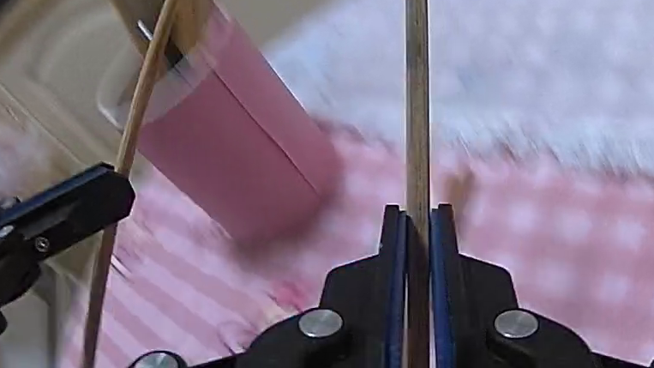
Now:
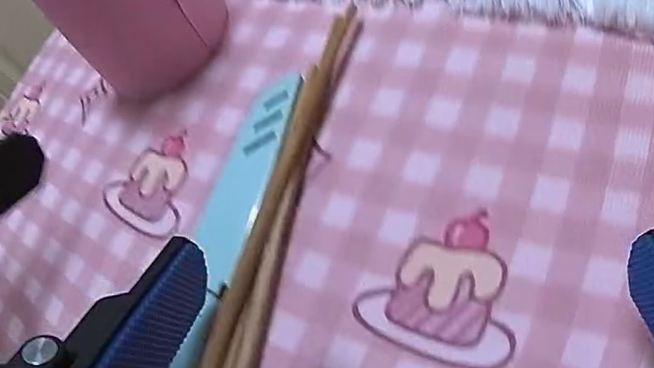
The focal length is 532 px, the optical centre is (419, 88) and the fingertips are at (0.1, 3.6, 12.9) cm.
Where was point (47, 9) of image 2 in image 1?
[166, 171]
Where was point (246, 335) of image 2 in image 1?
out of view
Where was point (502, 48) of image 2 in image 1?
[612, 210]
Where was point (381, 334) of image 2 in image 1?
out of view
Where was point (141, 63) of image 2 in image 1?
[255, 216]
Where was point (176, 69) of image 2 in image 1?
[288, 218]
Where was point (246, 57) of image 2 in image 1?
[359, 209]
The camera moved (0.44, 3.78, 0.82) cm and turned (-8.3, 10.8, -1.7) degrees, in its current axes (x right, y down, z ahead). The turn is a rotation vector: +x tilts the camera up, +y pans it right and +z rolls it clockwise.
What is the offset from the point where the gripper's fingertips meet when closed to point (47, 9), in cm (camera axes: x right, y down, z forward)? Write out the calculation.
In image 1: (166, 171)
Lens distortion: too large to triangulate
Estimated depth ~ 20.0 cm
Right of the camera ~ -17.3 cm
Down from the camera ~ -3.7 cm
From the fingertips = (right, down, depth) - fingertips = (-17.3, -3.7, 20.0) - (0.1, 3.6, 12.9) = (-17.4, -7.3, 7.1) cm
If I closed now, would that point be between the fingertips? no
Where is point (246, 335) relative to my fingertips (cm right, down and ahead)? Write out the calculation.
In image 1: out of view, so can't triangulate
Estimated depth ~ 16.5 cm
Right of the camera ~ -6.1 cm
Down from the camera ~ 8.7 cm
From the fingertips = (right, down, depth) - fingertips = (-6.1, 8.7, 16.5) - (0.1, 3.6, 12.9) = (-6.2, 5.1, 3.6) cm
If I closed now, would that point be between the fingertips? no
